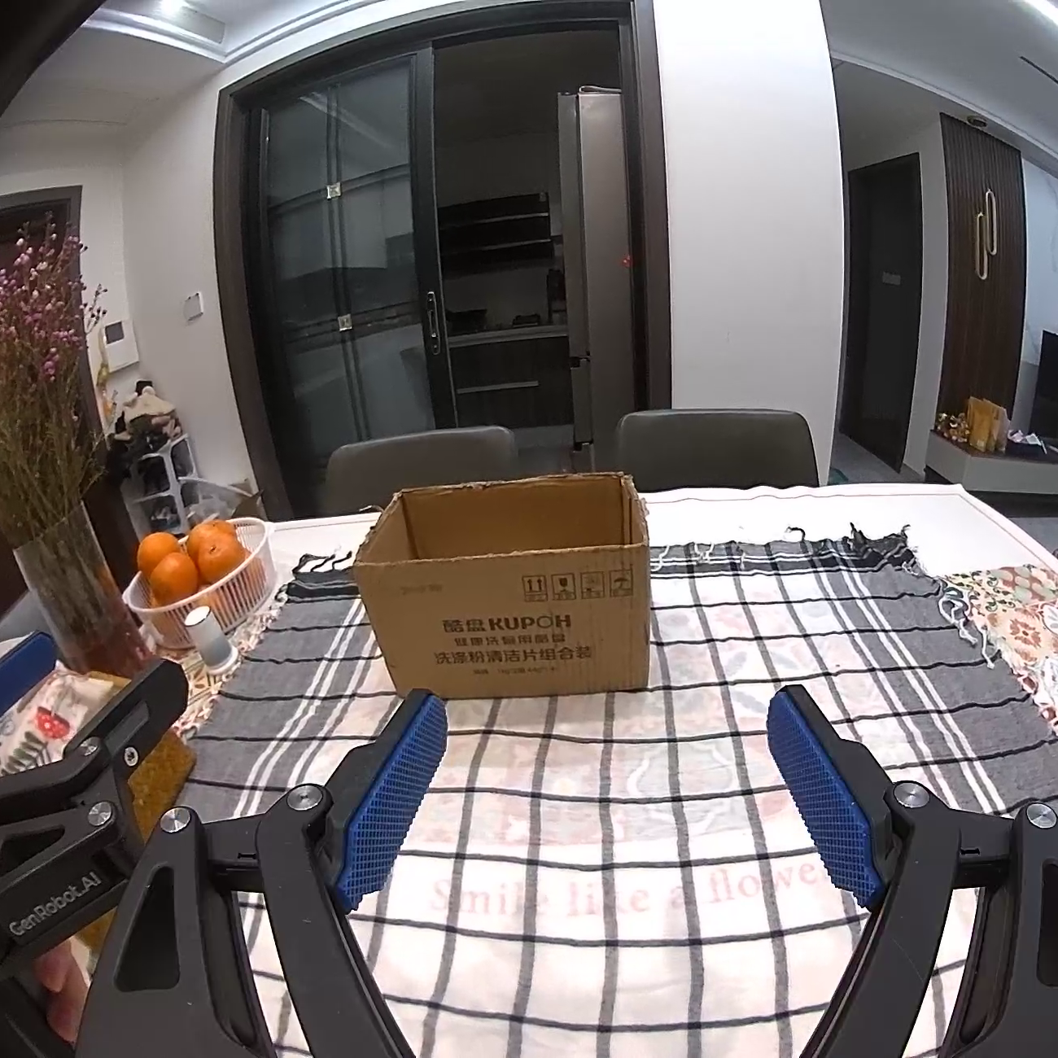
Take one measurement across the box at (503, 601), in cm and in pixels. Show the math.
Actual size: about 20.7 cm
Edge pixels: (495, 482), (510, 696)
Apparent size = sqrt((510 - 495)^2 + (696 - 482)^2) = 215 px
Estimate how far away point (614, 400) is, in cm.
178.6
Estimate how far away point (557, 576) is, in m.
0.37
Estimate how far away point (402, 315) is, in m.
1.46
